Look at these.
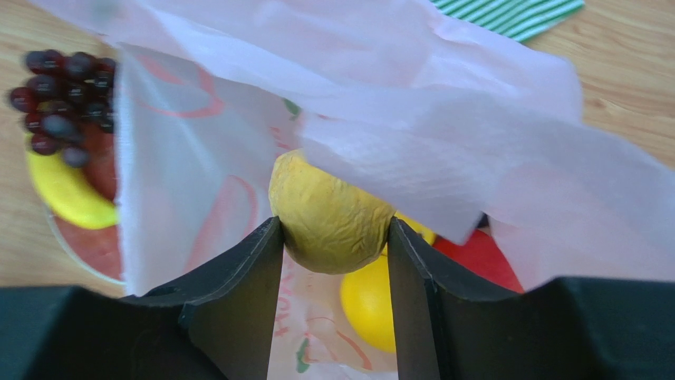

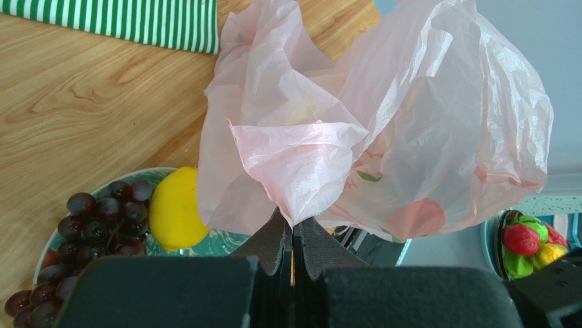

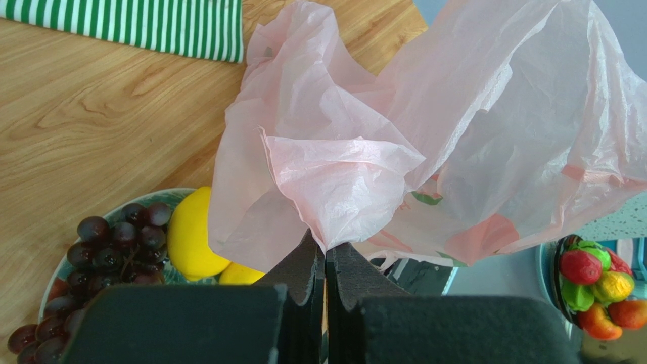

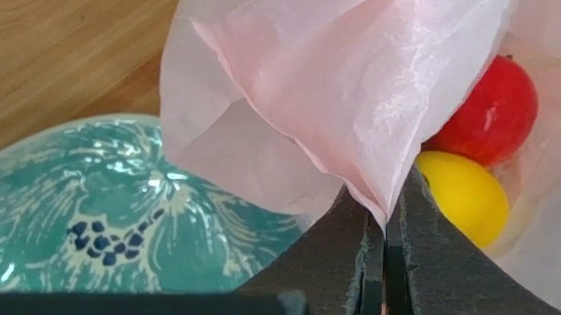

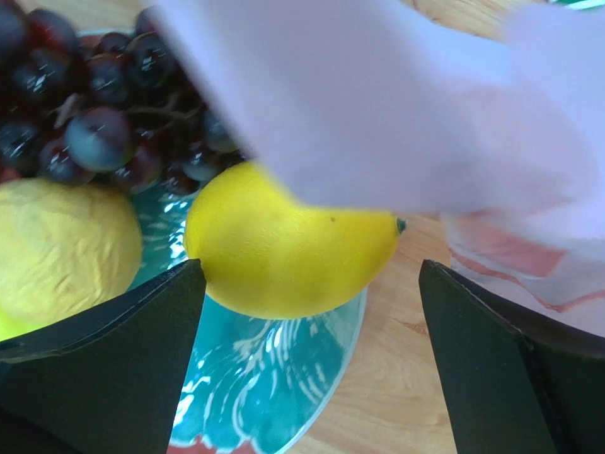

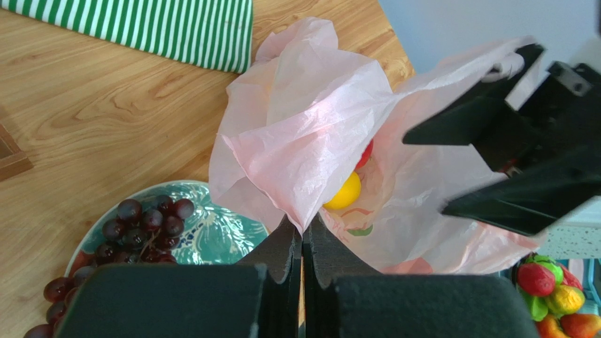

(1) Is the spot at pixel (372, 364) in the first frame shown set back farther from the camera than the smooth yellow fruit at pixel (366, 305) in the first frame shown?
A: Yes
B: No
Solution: A: Yes
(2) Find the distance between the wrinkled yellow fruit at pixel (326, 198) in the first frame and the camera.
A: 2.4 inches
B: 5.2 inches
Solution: B: 5.2 inches
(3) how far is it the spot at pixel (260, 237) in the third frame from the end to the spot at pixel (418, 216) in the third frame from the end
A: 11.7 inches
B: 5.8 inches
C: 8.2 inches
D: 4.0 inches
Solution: A: 11.7 inches
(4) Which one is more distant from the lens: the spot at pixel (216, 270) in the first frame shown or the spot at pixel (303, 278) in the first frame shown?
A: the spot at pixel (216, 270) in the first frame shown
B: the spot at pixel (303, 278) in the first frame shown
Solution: B: the spot at pixel (303, 278) in the first frame shown
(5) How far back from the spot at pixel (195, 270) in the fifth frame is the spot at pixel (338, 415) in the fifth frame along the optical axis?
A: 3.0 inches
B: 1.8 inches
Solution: A: 3.0 inches
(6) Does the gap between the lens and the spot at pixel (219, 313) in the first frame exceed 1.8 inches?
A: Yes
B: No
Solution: A: Yes
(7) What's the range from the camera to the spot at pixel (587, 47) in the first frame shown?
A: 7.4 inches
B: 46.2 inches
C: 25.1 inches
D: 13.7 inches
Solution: D: 13.7 inches
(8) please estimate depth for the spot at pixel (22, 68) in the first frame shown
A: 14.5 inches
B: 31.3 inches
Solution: A: 14.5 inches
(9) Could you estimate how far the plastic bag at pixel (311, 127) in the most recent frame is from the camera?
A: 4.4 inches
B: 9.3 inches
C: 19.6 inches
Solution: A: 4.4 inches
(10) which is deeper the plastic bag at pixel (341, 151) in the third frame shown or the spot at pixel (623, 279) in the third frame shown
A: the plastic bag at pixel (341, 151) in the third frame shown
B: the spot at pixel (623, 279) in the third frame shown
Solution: B: the spot at pixel (623, 279) in the third frame shown
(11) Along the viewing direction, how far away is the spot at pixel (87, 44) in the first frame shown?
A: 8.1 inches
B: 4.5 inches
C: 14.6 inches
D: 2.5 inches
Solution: C: 14.6 inches
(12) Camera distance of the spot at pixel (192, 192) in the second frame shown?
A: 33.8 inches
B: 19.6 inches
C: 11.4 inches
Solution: C: 11.4 inches
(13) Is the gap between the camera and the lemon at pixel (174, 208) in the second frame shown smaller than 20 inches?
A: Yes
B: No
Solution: A: Yes
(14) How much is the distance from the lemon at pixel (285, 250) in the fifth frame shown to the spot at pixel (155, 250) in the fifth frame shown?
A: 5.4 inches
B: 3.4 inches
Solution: B: 3.4 inches
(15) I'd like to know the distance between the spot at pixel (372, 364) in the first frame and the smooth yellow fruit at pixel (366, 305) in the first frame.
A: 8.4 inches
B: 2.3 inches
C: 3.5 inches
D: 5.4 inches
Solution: C: 3.5 inches
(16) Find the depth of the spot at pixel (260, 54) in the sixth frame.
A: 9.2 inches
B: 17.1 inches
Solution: B: 17.1 inches
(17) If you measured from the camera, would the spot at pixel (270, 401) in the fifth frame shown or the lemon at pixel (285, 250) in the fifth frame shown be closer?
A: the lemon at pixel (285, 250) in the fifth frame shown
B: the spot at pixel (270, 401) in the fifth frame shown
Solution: A: the lemon at pixel (285, 250) in the fifth frame shown
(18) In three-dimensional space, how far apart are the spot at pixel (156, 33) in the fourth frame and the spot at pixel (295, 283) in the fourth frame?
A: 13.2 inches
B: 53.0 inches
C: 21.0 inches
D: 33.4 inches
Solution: A: 13.2 inches
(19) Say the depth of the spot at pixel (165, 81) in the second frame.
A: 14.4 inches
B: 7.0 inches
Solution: A: 14.4 inches
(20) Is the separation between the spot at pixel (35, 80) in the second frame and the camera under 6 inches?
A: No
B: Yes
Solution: A: No
